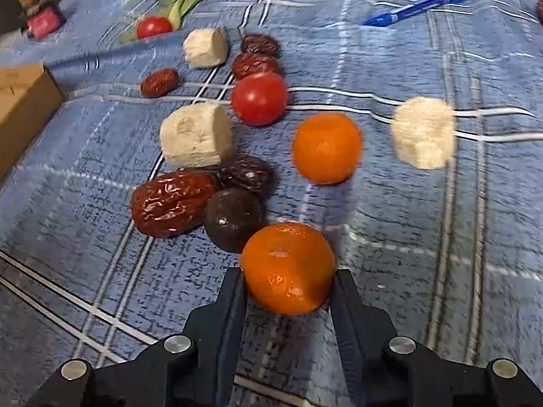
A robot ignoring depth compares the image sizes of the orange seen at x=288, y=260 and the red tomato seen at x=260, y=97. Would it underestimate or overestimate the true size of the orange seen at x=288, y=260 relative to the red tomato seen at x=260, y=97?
Overestimate
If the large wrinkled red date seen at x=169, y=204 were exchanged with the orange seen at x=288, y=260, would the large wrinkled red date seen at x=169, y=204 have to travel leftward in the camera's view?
No
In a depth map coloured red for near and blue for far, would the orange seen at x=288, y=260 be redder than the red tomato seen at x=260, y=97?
Yes
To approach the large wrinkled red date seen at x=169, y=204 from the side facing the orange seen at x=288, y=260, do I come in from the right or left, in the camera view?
Right
